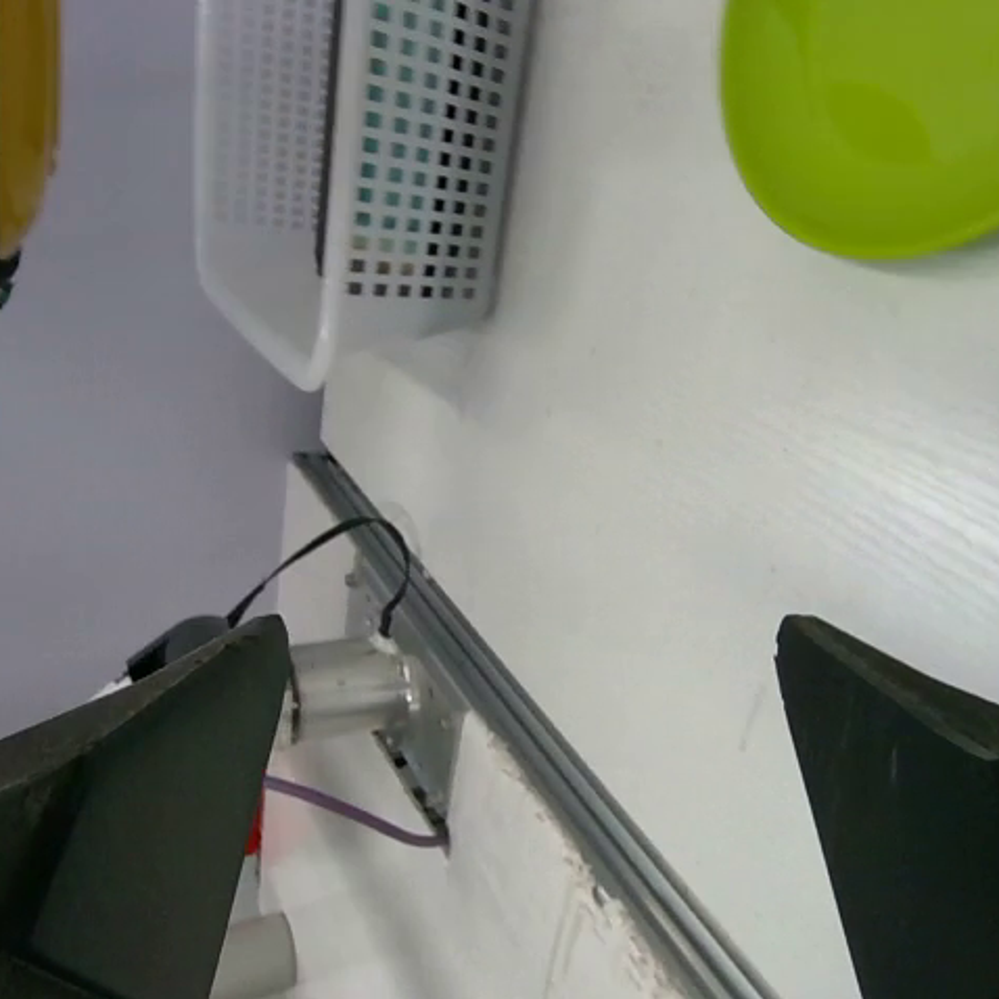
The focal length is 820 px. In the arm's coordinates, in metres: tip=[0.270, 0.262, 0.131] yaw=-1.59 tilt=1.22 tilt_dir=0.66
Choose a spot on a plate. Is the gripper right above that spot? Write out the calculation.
Plate: pixel (897, 126)
Spot straight below the gripper: (984, 582)
Offset right in the image ~ -0.020 m
Offset up in the image ~ 0.129 m
Image right, in the arm's axes = (cos(yaw), sin(yaw)) = (cos(-1.59), sin(-1.59)) = (-0.019, -1.000)
Image up, in the arm's axes = (-sin(yaw), cos(yaw)) = (1.000, -0.019)
Move = offset right * image right + offset up * image up = -0.020 * (-0.019, -1.000) + 0.129 * (1.000, -0.019) = (0.129, 0.018) m
New position = tip + move = (0.270, 0.262) + (0.129, 0.018) = (0.399, 0.280) m
Length of the move = sqrt(0.129**2 + 0.018**2) = 0.130 m
Lined up (within 0.02 m)? 0.130 >= 0.02, so no
